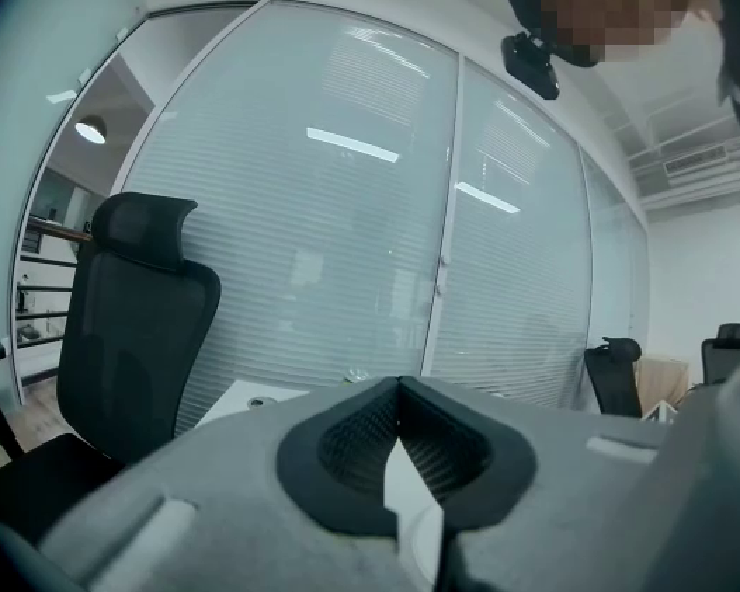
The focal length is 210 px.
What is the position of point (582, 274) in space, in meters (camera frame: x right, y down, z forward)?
(1.179, -0.100, 0.838)

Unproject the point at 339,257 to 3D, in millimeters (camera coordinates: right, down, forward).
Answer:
(-88, -108, 594)

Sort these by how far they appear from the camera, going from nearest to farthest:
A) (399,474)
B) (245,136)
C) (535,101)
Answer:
(399,474) < (245,136) < (535,101)

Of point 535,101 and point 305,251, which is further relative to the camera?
point 535,101

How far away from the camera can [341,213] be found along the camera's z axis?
590 millimetres

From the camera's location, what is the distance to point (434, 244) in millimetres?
644

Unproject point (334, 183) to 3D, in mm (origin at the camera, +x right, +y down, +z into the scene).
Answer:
(-112, -333, 581)

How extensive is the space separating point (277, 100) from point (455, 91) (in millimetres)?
759

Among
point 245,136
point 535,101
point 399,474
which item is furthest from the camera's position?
point 535,101

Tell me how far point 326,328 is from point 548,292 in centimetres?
95.1

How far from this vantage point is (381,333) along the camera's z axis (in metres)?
0.623

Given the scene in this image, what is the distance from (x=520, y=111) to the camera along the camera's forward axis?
2.447ft

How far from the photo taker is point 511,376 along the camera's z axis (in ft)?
2.401

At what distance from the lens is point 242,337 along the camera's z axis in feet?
1.802

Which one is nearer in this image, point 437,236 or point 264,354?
point 264,354

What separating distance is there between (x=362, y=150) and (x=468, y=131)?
48.5 centimetres

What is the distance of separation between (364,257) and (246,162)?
0.461 meters

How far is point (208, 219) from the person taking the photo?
0.517 meters

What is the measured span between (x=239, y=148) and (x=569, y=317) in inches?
61.75

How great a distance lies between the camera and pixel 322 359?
59.4 centimetres

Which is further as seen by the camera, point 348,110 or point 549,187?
point 549,187

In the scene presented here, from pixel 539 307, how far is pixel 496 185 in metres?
0.569

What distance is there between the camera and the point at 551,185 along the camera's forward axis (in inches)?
30.68
